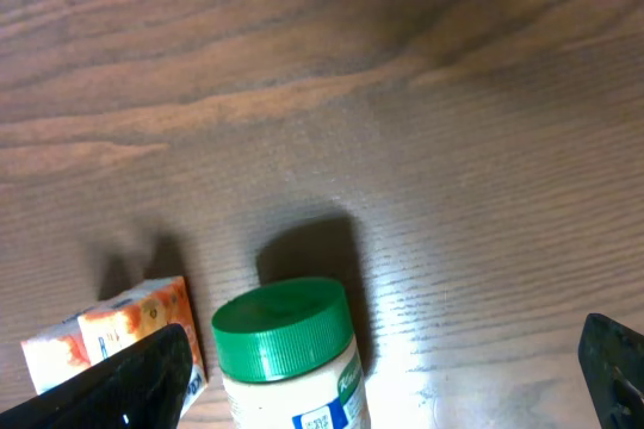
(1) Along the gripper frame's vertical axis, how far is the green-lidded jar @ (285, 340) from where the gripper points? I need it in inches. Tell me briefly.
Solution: Move the gripper 1.7 inches down.
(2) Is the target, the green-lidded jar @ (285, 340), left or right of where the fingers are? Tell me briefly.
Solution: Left, no doubt.
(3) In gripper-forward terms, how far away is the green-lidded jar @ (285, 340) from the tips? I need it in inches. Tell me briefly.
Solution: Still 2.0 inches.
